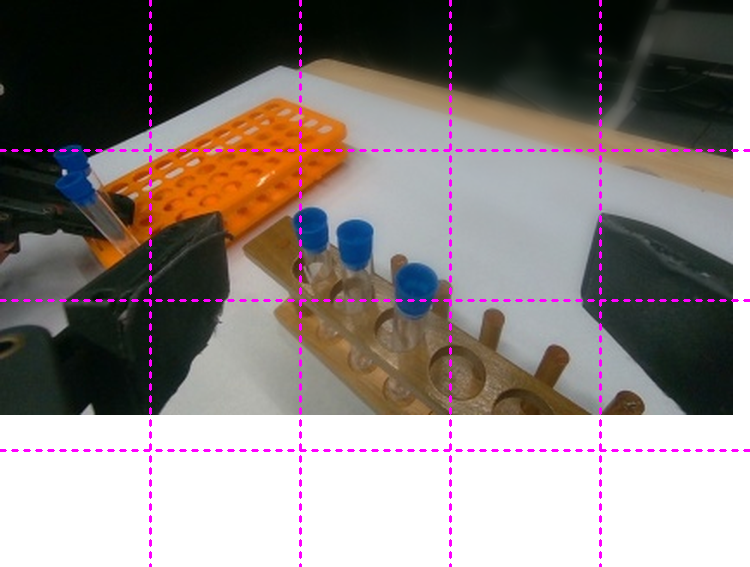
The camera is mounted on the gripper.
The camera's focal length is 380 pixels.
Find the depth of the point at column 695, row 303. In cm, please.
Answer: ~6.1 centimeters
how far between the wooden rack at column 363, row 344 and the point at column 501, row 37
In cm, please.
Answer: ~188.9 centimeters
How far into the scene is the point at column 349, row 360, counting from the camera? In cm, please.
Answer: ~23.5 centimeters
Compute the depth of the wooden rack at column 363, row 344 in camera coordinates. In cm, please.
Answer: ~17.0 centimeters
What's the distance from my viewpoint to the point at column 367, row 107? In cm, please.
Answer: ~50.9 centimeters
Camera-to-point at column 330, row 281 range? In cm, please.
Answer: ~19.6 centimeters
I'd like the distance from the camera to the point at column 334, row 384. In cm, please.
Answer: ~24.2 centimeters
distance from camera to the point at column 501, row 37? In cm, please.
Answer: ~173.4 centimeters
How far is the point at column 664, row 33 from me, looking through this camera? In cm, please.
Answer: ~133.1 centimeters
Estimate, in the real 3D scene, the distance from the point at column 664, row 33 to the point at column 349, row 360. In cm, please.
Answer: ~169.4 centimeters
